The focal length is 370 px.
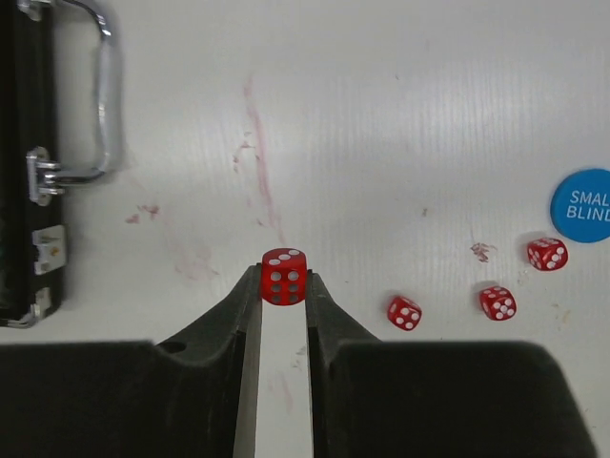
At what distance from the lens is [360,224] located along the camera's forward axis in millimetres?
255

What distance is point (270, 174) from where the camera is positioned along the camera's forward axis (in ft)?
0.817

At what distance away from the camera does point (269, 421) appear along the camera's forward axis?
28.5cm

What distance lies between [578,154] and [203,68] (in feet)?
0.823

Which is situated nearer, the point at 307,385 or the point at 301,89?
the point at 301,89

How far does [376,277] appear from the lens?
0.262 meters

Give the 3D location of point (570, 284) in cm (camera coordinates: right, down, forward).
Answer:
(18.6, 3.6, 26.1)

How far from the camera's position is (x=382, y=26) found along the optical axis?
231mm

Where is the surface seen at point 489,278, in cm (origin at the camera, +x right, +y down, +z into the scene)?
(12.8, 3.1, 26.1)

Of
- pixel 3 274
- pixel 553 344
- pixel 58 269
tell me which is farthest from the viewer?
pixel 553 344

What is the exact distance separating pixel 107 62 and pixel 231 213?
0.395 feet

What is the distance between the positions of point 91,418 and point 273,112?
0.229 metres

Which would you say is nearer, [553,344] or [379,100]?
[379,100]

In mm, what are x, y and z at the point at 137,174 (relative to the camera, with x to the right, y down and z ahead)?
(-114, -40, 250)

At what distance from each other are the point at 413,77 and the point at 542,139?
3.74 inches

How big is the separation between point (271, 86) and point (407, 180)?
0.355 feet

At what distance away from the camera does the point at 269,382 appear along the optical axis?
0.914 ft

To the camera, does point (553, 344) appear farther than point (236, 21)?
Yes

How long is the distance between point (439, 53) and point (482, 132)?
0.057 metres

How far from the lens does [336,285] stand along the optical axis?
26.3 centimetres

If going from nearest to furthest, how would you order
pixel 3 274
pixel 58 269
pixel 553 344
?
pixel 3 274, pixel 58 269, pixel 553 344

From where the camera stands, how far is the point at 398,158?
0.246m

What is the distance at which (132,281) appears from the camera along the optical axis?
265 mm
